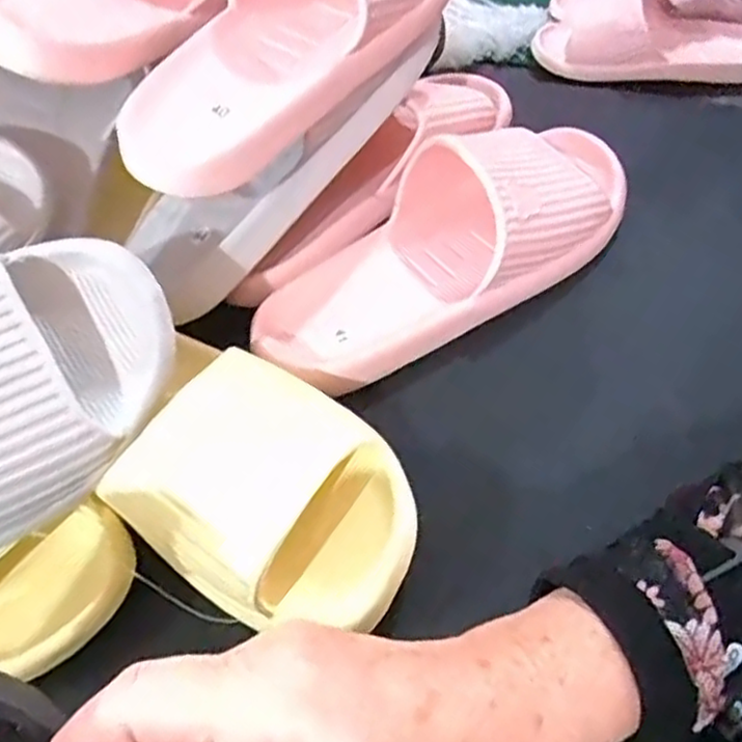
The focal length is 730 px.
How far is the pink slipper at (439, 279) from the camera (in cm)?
43.0
